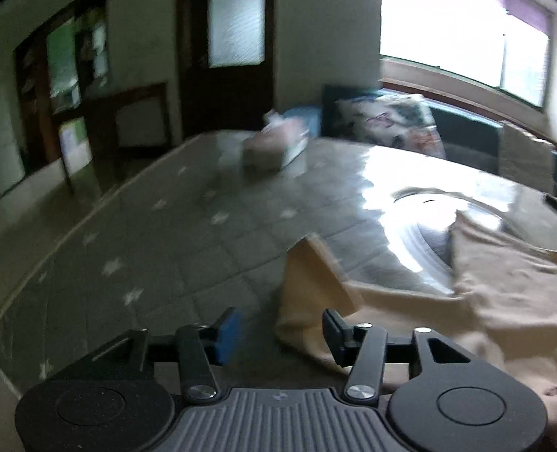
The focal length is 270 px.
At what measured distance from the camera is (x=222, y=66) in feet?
6.71

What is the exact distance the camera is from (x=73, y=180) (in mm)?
2544

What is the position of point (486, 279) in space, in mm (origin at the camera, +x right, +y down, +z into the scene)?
(245, 57, 248)

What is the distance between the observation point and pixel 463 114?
1.51 meters

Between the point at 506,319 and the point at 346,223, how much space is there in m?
0.23

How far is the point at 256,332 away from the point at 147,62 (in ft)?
8.45

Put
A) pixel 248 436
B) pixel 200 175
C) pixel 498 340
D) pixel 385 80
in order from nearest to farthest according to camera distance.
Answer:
pixel 248 436 → pixel 498 340 → pixel 200 175 → pixel 385 80

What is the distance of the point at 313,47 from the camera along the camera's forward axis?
65.67 inches

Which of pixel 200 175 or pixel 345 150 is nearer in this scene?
pixel 200 175

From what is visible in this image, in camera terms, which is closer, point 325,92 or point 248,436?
point 248,436

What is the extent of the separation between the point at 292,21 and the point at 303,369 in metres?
2.14

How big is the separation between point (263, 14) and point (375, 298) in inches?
91.34

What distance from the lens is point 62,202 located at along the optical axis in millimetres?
2141

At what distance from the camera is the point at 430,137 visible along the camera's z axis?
56.60 inches

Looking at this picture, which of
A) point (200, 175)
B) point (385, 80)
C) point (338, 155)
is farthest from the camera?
point (385, 80)

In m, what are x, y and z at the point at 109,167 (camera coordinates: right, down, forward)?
(-1.861, -0.686, 2.567)

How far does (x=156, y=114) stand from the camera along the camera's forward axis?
85.06 inches

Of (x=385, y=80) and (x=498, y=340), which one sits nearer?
(x=498, y=340)

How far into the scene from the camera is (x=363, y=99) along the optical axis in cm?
154.3

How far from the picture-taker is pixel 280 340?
20.2 centimetres

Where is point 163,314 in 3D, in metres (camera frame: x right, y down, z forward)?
(-0.103, 0.077, 0.218)

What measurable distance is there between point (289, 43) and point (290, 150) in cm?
172.7

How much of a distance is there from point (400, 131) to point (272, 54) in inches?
43.64
